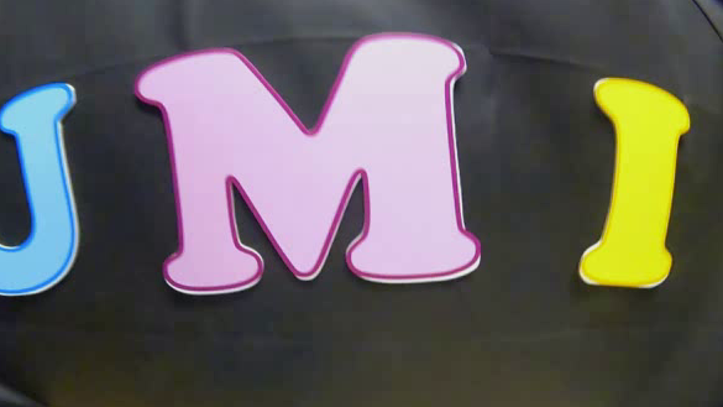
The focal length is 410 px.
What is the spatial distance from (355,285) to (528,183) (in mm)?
241

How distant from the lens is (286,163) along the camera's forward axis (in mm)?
411

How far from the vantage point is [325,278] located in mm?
431

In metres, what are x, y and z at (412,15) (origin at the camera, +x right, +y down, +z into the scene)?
(0.073, -0.246, 0.408)

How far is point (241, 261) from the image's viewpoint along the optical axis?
16.48 inches

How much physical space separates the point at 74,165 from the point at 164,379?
361mm

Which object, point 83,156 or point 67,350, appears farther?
point 67,350

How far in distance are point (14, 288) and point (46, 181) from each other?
0.193m

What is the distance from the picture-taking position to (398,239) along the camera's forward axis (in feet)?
1.407

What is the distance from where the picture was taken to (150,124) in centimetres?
39.2

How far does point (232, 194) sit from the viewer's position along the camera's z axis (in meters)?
0.410

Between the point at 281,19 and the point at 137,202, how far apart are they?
290mm

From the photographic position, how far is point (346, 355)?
452mm

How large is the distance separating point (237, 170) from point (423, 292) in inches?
10.03

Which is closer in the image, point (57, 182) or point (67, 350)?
point (57, 182)

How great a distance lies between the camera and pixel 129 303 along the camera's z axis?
1.376ft

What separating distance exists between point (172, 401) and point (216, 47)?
55.7 cm

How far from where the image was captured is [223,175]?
0.406 metres

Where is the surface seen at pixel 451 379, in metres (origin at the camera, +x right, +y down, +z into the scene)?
(0.131, 0.248, 0.467)

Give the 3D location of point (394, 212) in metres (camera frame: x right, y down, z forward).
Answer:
(0.036, 0.009, 0.425)
